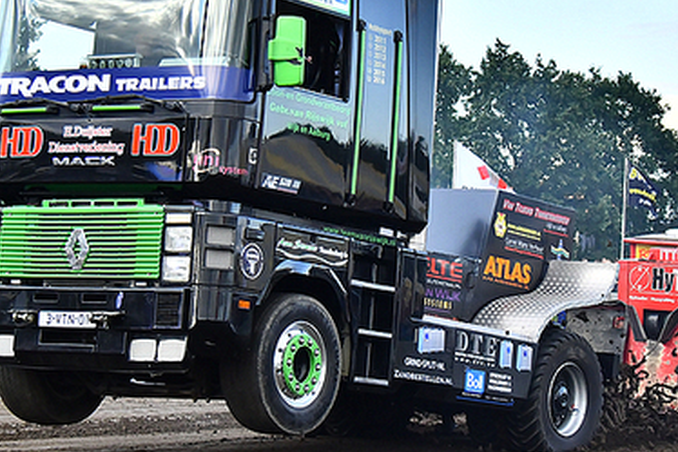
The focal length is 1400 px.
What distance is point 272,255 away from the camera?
8426 millimetres

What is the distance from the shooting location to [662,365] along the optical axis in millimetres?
12593

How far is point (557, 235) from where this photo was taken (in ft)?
38.1

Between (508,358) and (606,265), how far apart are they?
68.1 inches

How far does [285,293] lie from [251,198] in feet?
2.12

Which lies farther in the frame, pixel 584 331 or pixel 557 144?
pixel 557 144

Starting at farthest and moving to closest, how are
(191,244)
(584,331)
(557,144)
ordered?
(557,144) → (584,331) → (191,244)

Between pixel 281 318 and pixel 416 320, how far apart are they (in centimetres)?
138

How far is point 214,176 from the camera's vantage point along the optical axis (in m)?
8.20

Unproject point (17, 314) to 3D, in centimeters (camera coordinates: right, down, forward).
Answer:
(-194, 53, 849)

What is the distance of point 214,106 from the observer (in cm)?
825

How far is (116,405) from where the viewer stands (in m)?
13.8

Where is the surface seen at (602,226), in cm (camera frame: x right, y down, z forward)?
(1086, 0, 5754)

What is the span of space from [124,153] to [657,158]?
64.3 meters

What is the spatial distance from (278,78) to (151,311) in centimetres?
157

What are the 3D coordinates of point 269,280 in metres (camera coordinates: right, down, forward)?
(-0.42, 0.32, 8.38)

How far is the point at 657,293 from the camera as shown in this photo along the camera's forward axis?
12729 millimetres

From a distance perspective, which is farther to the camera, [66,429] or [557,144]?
[557,144]

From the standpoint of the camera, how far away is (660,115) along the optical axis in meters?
71.2

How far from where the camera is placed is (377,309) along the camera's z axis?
932 centimetres

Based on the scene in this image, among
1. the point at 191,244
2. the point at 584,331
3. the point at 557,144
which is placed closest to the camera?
the point at 191,244

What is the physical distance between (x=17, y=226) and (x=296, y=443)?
319 cm

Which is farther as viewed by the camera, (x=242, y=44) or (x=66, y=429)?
(x=66, y=429)
